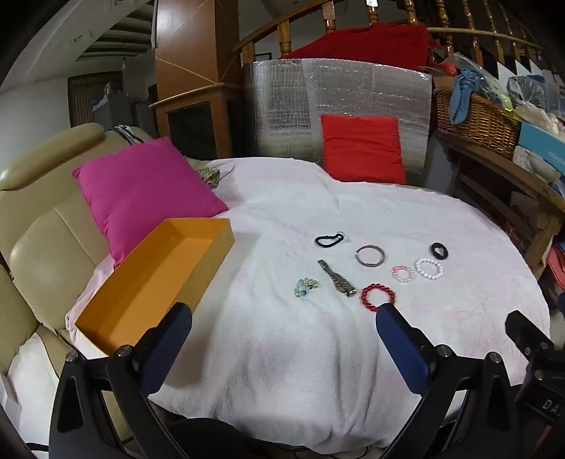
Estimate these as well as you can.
**From where the camera sits, does pixel (361, 103) lie nearer than pixel (436, 222)?**
no

**Depth comparison between pixel (396, 161) and pixel (214, 329): which is farther?**
pixel (396, 161)

**Estimate depth: pixel (326, 258).**
about 0.439 meters

**Please determine how far apart pixel (396, 161) and pixel (305, 181) are.**
about 0.523 meters

**In the actual world, pixel (361, 103) is how far from pixel (327, 72)?**
about 0.238 meters

**Estimate how far from the lens pixel (305, 181) is.**
about 0.730 meters

**What's the depth to pixel (327, 72)?**
about 0.836 meters

